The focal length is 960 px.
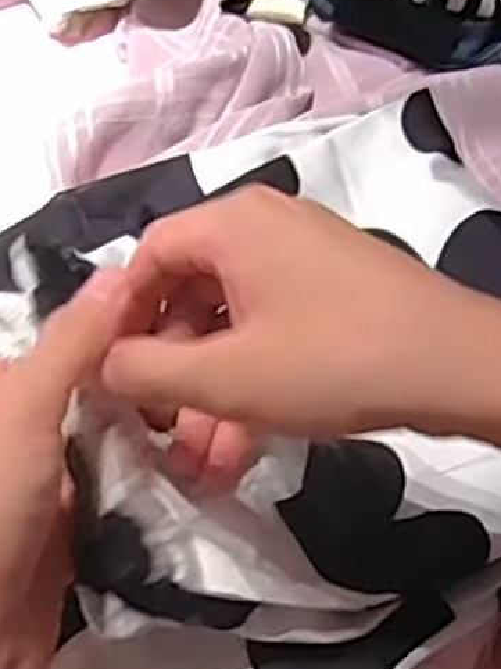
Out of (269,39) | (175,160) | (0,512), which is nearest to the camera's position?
(0,512)

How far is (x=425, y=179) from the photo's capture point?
0.500 m

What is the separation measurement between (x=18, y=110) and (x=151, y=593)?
34.0 centimetres

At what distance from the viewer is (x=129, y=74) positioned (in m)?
0.572

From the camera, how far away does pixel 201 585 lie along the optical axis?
334 millimetres

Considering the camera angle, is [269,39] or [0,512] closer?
[0,512]

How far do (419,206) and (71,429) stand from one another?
0.777 ft

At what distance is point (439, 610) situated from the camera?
0.375 meters

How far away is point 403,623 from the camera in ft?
1.200

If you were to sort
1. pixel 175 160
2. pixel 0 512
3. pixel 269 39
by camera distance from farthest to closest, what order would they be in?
1. pixel 269 39
2. pixel 175 160
3. pixel 0 512

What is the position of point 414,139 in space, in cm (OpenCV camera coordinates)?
(9.0, -10.7, 51.4)

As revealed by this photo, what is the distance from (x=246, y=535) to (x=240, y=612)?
0.028 m

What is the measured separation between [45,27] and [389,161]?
9.50 inches

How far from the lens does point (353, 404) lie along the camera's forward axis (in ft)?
0.867

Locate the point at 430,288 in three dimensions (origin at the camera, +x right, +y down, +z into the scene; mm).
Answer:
(52, -14, 274)

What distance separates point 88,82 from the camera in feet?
1.876

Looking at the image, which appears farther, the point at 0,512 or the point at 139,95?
the point at 139,95

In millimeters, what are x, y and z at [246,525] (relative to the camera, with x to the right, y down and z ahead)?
(-1, 68, 348)

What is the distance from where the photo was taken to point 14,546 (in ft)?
0.888

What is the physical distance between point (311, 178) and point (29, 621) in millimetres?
281

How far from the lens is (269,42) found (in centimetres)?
55.0
